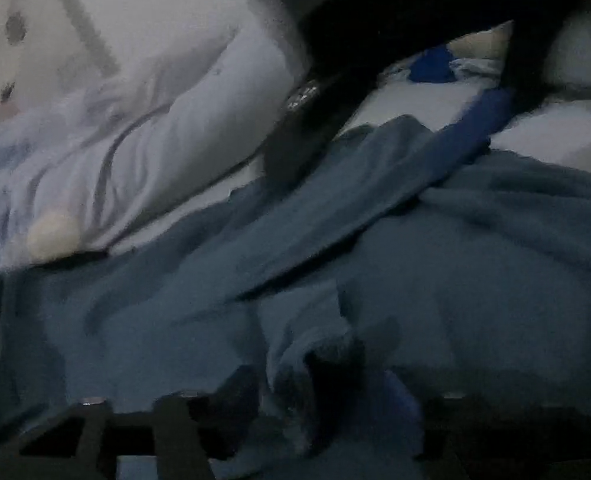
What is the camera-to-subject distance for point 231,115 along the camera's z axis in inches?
23.88

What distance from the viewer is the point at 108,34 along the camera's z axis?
101.1 centimetres

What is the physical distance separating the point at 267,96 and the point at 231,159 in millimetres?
113

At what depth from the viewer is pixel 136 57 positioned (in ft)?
3.46

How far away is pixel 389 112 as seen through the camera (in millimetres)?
629

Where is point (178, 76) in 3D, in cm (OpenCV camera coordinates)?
(-22.9, -31.9, 79.1)

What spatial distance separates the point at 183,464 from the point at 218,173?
1.865ft

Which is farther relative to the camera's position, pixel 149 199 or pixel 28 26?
pixel 28 26

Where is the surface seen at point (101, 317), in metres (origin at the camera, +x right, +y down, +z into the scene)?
(-0.136, 0.052, 0.283)

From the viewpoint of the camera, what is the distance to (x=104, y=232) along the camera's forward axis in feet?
1.78

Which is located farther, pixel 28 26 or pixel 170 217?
pixel 28 26

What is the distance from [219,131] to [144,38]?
674 mm

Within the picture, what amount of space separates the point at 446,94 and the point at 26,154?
27.60 inches

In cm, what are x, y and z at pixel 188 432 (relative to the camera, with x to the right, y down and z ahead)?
(-2.2, 3.9, 8.1)

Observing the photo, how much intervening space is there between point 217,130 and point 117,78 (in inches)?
12.76

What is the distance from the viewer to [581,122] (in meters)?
0.34

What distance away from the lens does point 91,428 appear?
78 millimetres

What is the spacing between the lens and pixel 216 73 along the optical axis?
2.117 ft

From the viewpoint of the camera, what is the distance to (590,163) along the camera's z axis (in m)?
0.28

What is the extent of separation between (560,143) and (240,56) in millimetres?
499
